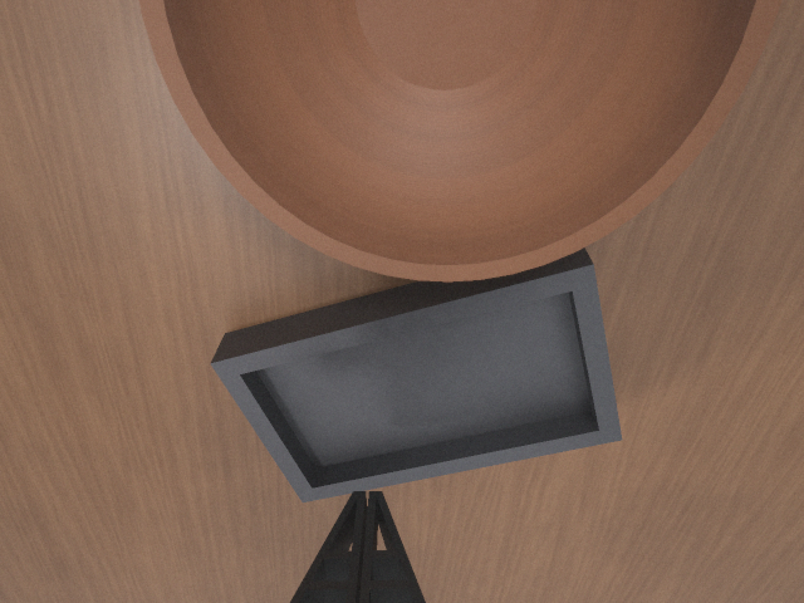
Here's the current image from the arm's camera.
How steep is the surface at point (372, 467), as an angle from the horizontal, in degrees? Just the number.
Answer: 90
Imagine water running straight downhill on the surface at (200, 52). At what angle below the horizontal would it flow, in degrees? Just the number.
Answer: 75
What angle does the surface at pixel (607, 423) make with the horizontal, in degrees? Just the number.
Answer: 0
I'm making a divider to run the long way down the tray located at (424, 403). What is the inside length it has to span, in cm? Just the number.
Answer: 9.1
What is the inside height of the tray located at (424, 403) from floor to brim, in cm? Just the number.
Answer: 0.8
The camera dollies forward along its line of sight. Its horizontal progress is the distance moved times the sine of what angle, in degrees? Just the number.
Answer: 33
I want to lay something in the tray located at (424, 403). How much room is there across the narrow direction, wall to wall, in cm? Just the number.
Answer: 5.0
